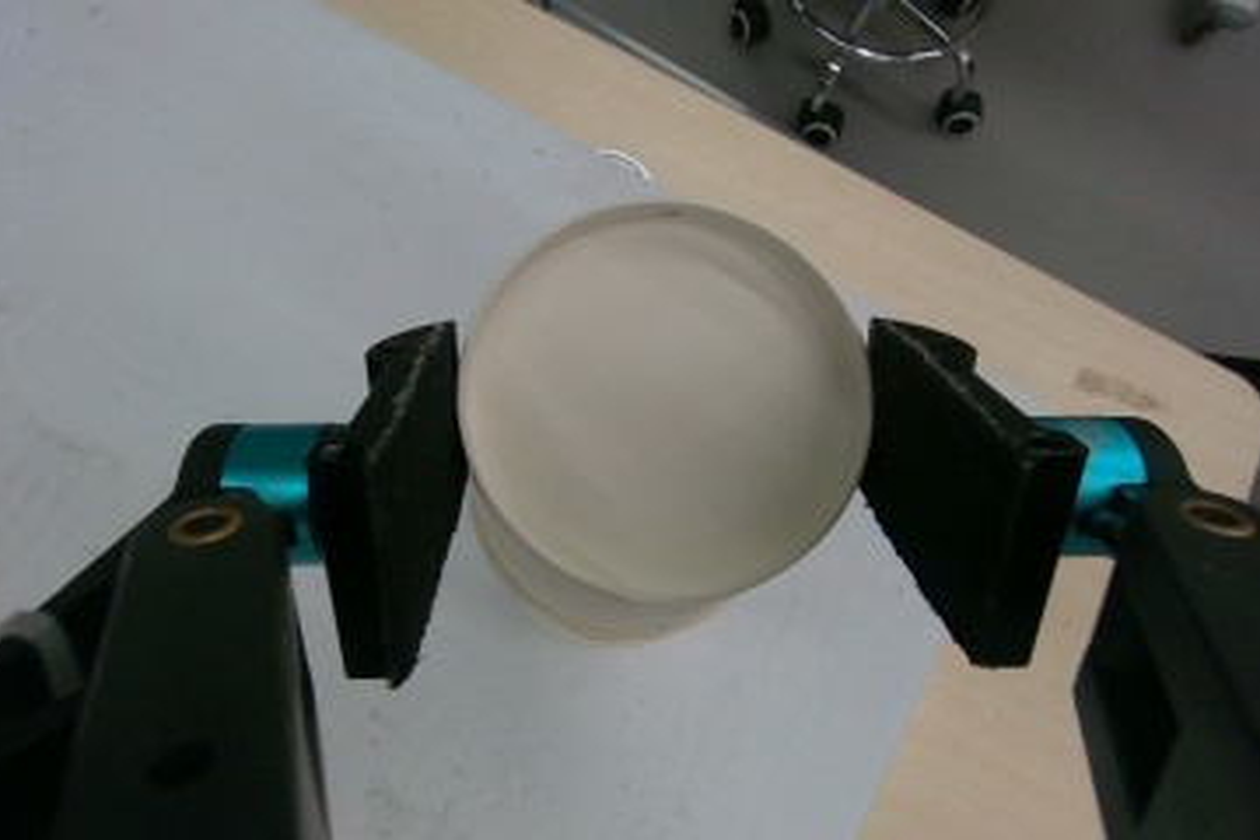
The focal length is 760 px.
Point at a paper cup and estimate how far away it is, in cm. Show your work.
Location: (666, 379)
Edge pixels: (550, 235), (755, 582)
Size in the image = sqrt((755 - 550)**2 + (582 - 235)**2) = 403 px
Actual size ~ 5.3 cm
Depth = focal length * actual size / size in the image = 760 * 5.3 / 403 = 10.0 cm
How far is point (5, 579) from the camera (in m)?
0.301
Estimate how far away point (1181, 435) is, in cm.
35.0
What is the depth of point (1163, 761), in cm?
6.3
